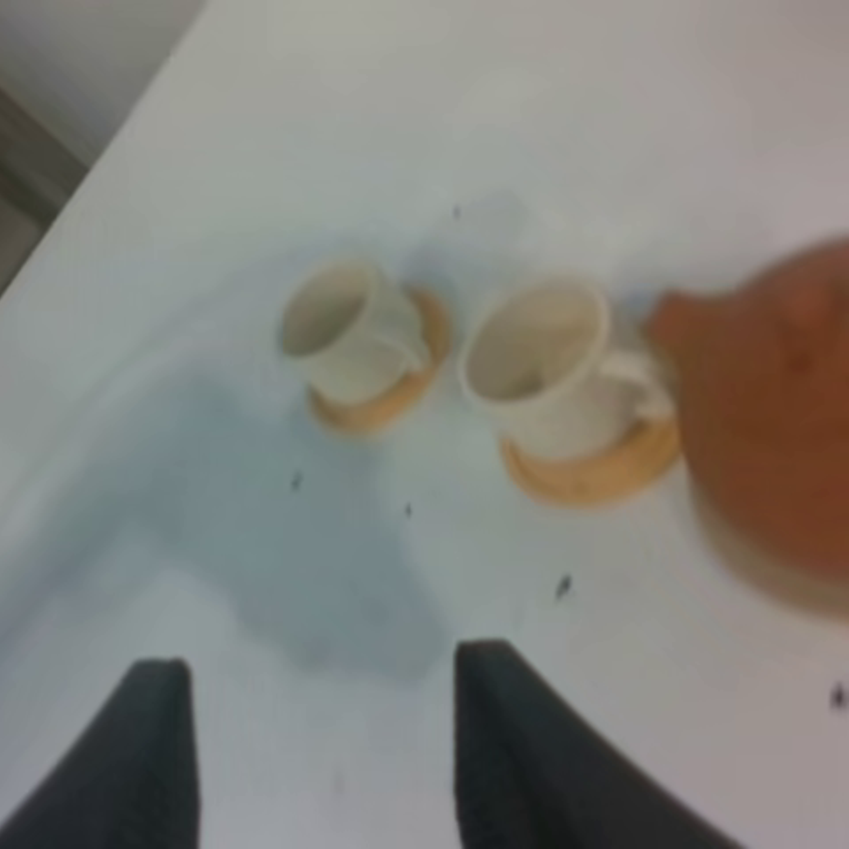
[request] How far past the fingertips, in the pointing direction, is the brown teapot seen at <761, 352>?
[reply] 15.2 cm
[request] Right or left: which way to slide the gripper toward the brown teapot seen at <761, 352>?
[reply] right
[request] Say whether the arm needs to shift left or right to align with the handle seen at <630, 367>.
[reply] right
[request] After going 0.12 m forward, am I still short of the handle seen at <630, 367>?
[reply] yes
